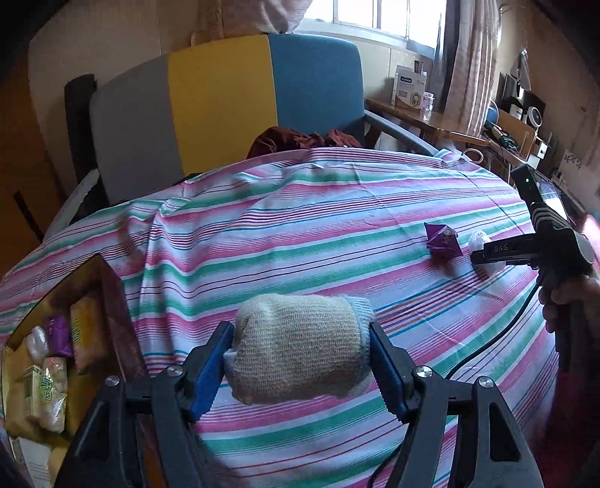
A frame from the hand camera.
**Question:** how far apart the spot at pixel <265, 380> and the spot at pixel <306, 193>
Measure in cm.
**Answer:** approx 30 centimeters

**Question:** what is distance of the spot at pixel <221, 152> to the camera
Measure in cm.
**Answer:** Approximately 75 centimeters.

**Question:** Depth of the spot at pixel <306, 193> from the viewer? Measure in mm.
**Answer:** Roughly 339 millimeters from the viewpoint.

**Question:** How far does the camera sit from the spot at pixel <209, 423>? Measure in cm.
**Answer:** Close to 14 centimeters.

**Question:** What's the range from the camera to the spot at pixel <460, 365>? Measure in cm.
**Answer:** Looks like 17 centimeters.

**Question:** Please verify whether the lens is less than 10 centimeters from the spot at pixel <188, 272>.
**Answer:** Nope.

